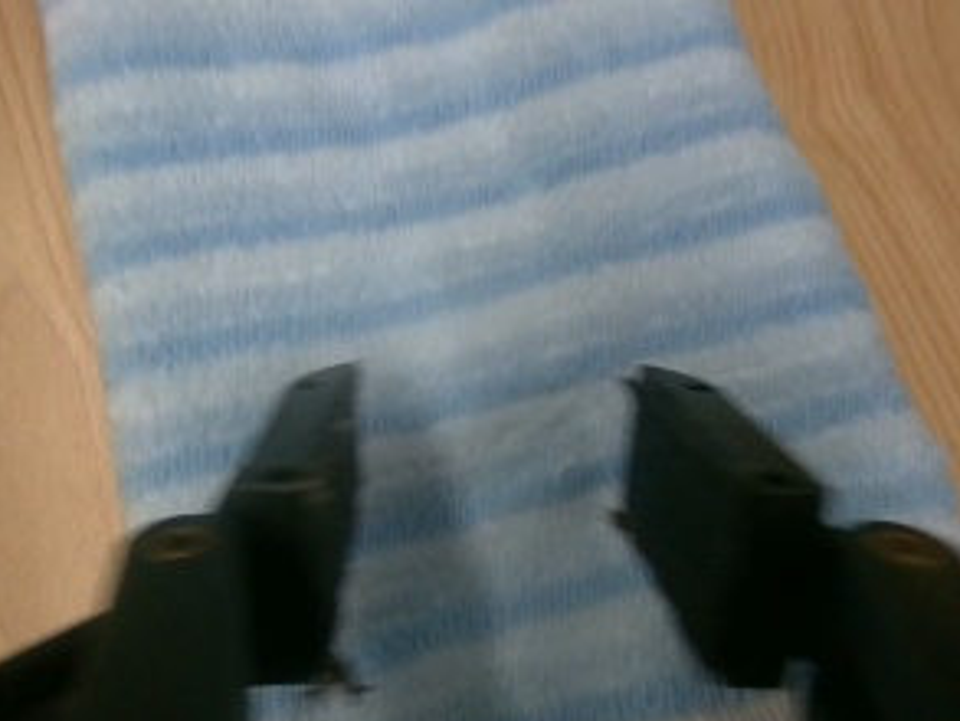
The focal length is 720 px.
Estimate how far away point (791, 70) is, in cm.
16.6
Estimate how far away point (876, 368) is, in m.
0.148
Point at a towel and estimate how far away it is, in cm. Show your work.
Pixel: (476, 194)
Edge pixels: (116, 428), (865, 298)
Size in pixels = sqrt((865 - 116)^2 + (428 - 298)^2) = 760 px
Physical size: about 15.8 cm
Distance from the camera = focal length * physical size / size in pixels = 720 * 15.8 / 760 = 15.0 cm
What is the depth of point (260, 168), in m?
0.155
